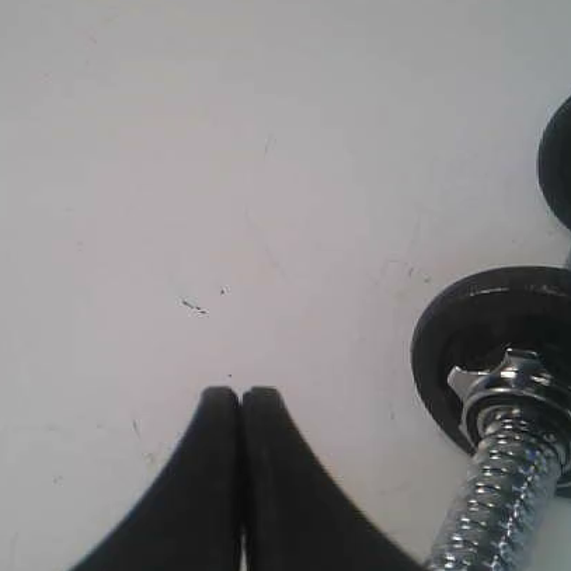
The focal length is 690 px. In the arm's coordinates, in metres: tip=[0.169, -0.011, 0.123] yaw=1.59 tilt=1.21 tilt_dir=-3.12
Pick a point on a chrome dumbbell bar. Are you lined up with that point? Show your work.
Chrome dumbbell bar: pixel (511, 501)
Where the gripper would land if lowered straight down: below the image
Offset right in the image ~ 0.074 m
Offset up in the image ~ 0.028 m
Image right, in the arm's axes = (cos(yaw), sin(yaw)) = (cos(1.59), sin(1.59)) = (-0.019, 1.000)
Image up, in the arm's axes = (-sin(yaw), cos(yaw)) = (-1.000, -0.019)
Move = offset right * image right + offset up * image up = 0.074 * (-0.019, 1.000) + 0.028 * (-1.000, -0.019) = (-0.029, 0.073) m
Target = tip + move = (0.169, -0.011) + (-0.029, 0.073) = (0.140, 0.062) m
Distance to move = sqrt((-0.029)**2 + 0.073**2) = 0.079 m
Lined up (within 0.02 m)? 0.079 >= 0.02, so no
